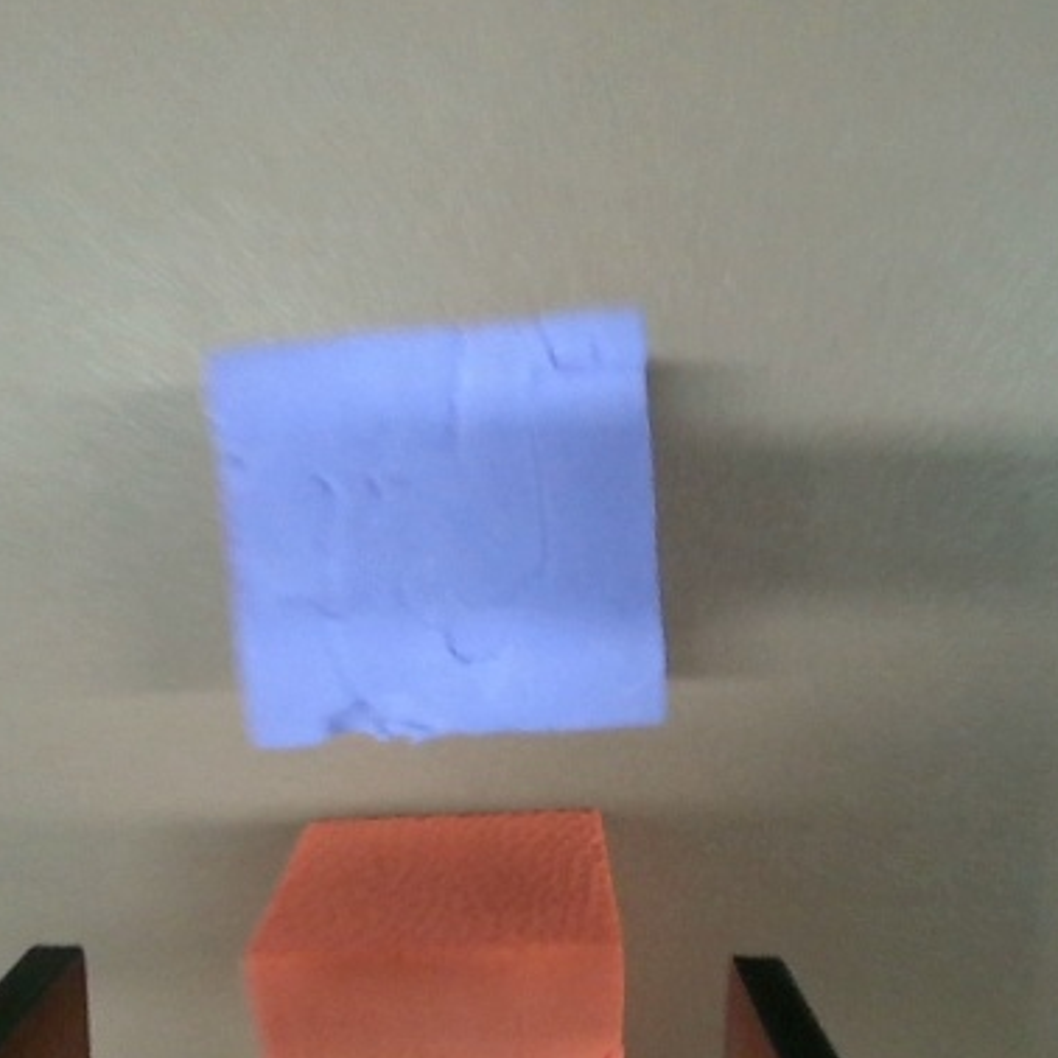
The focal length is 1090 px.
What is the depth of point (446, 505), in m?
0.15
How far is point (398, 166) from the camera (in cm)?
20.1
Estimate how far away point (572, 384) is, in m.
0.15
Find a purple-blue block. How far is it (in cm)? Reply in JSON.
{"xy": [440, 488], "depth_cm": 15.3}
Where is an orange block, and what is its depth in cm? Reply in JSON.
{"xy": [432, 955], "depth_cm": 16.6}
